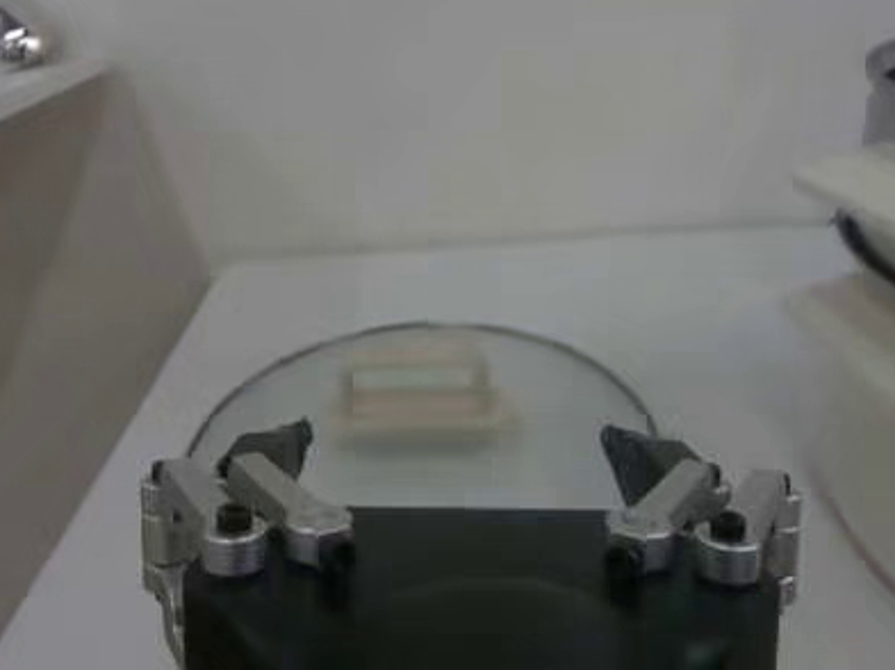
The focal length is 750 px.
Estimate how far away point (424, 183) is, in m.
0.69
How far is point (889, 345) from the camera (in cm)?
28.1
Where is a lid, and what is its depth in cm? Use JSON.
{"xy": [456, 411], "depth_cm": 42.9}
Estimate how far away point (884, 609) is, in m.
0.33
